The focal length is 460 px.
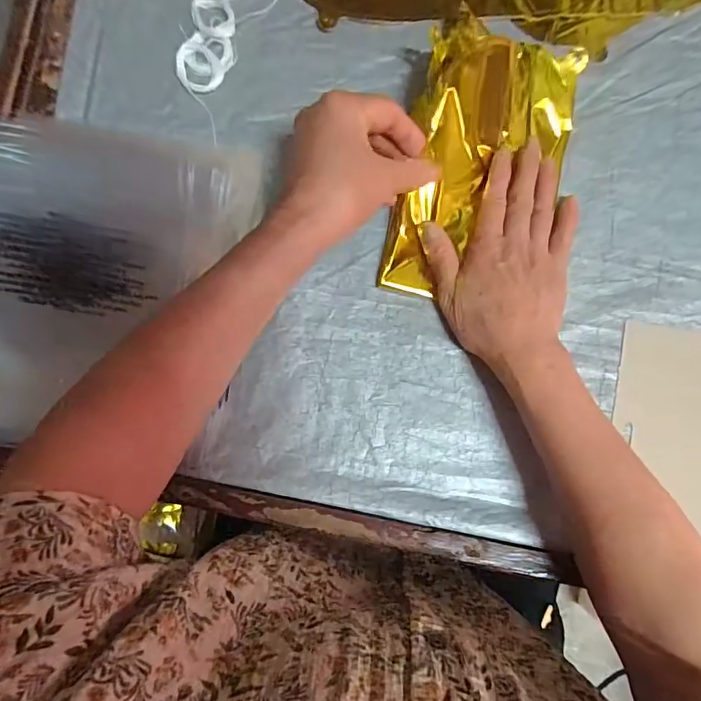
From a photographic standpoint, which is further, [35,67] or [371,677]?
[35,67]

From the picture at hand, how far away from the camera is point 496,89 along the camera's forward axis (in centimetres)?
39.1

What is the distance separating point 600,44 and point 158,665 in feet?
1.802

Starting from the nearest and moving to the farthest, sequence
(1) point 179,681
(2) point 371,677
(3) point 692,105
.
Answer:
1. (1) point 179,681
2. (2) point 371,677
3. (3) point 692,105

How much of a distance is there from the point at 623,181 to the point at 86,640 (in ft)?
1.569

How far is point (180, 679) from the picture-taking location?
192mm

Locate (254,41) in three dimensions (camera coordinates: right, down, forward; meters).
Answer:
(-0.082, -0.260, 0.424)

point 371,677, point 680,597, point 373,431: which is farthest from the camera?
point 373,431

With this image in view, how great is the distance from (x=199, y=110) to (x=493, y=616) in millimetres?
463

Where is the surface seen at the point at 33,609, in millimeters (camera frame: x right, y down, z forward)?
(-130, 107, 179)

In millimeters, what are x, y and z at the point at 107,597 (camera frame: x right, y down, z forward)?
(-115, 117, 205)

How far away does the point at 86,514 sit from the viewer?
238 millimetres

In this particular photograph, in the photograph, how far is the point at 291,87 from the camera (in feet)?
1.390

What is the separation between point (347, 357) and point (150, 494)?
0.575 feet

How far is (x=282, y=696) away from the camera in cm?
19.3

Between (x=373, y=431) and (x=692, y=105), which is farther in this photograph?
(x=692, y=105)

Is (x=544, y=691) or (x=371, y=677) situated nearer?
(x=371, y=677)

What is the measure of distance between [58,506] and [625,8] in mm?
571

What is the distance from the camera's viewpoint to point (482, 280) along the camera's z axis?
1.151ft

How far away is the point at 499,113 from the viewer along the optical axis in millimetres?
393

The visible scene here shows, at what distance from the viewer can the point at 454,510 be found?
0.344 metres

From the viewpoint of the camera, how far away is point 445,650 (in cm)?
24.1

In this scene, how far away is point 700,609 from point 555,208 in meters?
0.299
